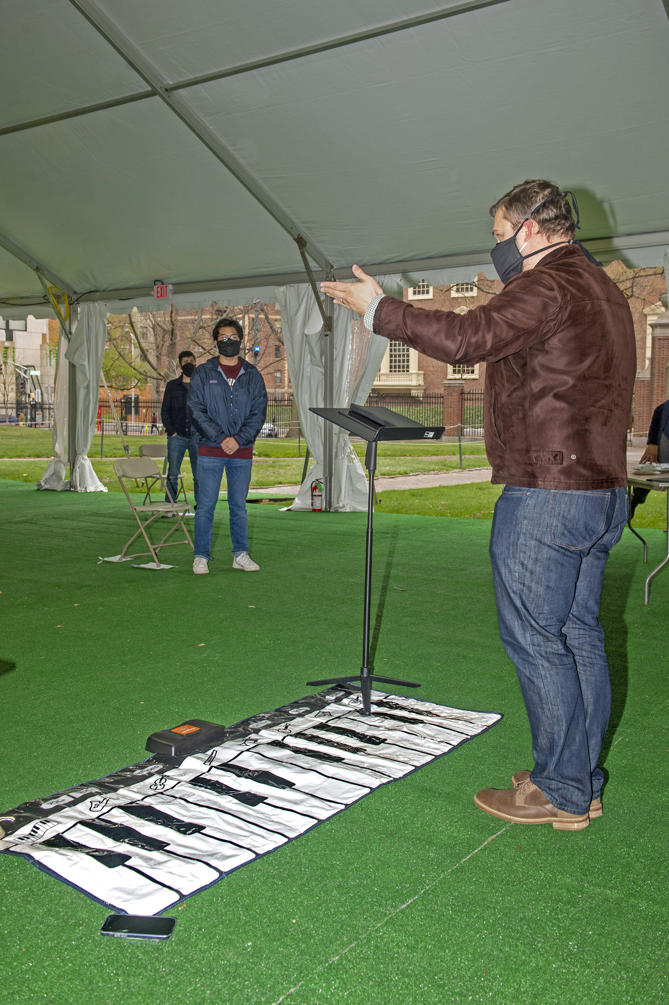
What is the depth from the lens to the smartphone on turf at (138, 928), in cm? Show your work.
Edges: (102, 924), (174, 928)
True span parallel to the image plane ≈ 17.0 cm
Span in the image = √((174 - 102)² + (928 - 924)²) = 72 px
Focal length ≈ 820 px
Distance = focal length · true span / span in the image = 820 · 17.0 / 72 = 193.6 cm
